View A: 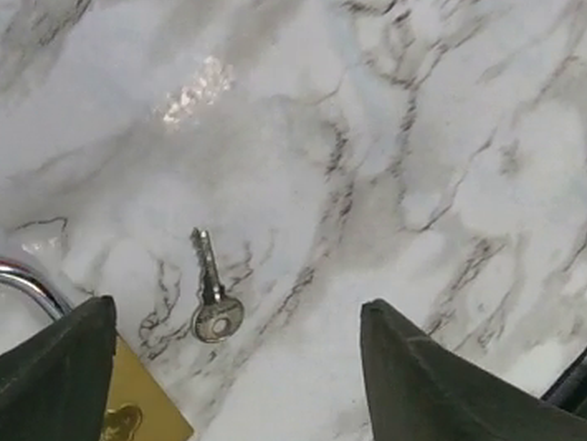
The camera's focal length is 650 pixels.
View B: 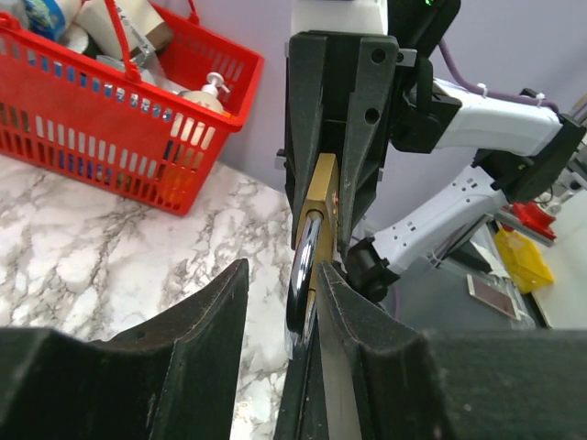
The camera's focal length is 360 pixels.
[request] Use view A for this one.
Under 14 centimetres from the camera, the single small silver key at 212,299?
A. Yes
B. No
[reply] B. No
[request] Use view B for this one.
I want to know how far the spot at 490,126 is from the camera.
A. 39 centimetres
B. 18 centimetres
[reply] A. 39 centimetres
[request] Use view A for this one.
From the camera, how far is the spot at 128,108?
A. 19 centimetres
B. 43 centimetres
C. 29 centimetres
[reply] A. 19 centimetres
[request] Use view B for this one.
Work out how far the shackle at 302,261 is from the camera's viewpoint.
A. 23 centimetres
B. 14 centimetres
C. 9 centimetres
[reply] B. 14 centimetres
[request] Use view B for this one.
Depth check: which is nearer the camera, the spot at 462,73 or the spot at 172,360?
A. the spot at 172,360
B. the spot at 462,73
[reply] A. the spot at 172,360
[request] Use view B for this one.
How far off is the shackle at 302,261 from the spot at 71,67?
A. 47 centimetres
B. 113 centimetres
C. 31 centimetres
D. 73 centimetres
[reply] A. 47 centimetres
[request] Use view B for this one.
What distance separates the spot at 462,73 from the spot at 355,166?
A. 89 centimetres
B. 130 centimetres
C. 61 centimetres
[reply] C. 61 centimetres
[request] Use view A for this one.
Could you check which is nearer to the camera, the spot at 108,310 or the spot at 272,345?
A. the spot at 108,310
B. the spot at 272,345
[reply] A. the spot at 108,310
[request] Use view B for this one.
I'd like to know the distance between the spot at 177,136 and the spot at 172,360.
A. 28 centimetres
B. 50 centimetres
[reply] B. 50 centimetres
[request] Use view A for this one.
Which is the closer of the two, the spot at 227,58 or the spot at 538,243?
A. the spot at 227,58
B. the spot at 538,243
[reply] A. the spot at 227,58
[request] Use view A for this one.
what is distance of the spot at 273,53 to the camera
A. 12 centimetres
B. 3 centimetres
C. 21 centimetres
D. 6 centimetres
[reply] C. 21 centimetres
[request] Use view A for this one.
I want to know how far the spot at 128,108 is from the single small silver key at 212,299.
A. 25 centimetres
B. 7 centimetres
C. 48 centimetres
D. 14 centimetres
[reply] B. 7 centimetres
